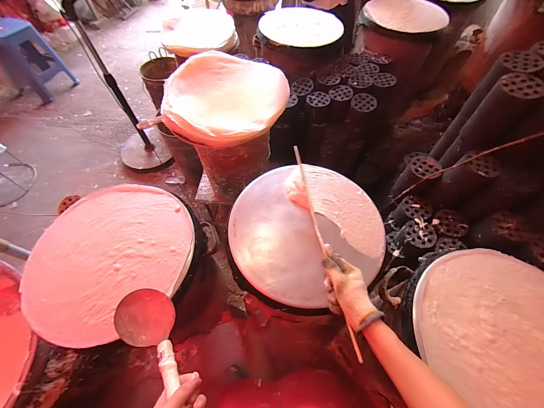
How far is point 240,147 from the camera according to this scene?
769mm

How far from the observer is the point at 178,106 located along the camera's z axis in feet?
2.377

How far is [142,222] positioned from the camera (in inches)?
23.60

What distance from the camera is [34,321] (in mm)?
492

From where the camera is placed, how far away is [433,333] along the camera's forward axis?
47.4 centimetres

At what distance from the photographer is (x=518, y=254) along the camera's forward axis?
26.82 inches

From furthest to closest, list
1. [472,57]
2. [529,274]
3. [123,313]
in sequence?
[472,57] → [529,274] → [123,313]

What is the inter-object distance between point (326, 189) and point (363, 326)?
0.352 m

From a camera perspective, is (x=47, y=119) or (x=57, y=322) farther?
(x=47, y=119)

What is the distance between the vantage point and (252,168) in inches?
36.14

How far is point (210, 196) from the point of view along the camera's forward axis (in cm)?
107.9

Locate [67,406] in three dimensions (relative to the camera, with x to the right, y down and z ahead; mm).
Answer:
(-807, 798, 961)

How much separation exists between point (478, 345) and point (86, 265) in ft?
2.697

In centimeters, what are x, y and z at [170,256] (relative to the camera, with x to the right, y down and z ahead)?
(-23.4, 12.0, 56.1)

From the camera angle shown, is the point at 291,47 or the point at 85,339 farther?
the point at 291,47

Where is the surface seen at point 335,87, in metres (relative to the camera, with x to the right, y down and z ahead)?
(0.272, -0.498, 1.045)

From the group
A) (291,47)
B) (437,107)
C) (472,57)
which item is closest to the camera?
(291,47)

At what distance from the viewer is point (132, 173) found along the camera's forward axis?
1.703m

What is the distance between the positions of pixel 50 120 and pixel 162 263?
222.6 centimetres

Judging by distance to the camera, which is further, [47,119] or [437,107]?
[47,119]

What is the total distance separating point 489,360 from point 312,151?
89.5 centimetres

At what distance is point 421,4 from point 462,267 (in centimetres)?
121.2

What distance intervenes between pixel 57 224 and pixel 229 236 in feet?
1.442
